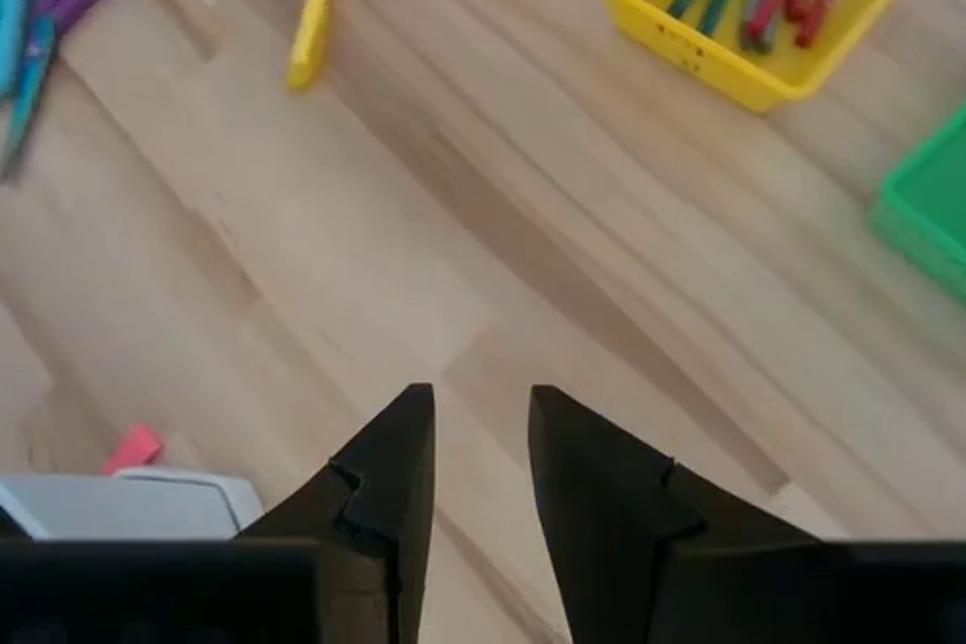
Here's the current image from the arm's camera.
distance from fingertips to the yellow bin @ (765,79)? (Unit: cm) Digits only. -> 22.7
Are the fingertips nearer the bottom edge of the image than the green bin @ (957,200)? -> yes
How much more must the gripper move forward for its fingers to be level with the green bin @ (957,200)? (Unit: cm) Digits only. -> 18.7
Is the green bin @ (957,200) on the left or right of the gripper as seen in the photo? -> right
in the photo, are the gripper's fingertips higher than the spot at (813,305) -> no
